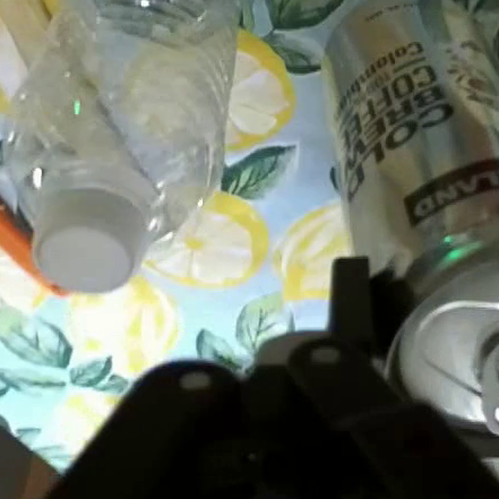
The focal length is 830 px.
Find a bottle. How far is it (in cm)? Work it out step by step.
Position in the image: (119, 103)
Opposite edges: (23, 82), (227, 106)
Span in the image = √((227 - 23)² + (106 - 82)²) = 205 px
Real span ≈ 6.1 cm
Depth = focal length · real span / span in the image = 830 · 6.1 / 205 = 24.7 cm
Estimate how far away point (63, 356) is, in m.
0.52
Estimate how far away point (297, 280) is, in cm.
49.3
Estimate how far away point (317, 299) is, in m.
0.50
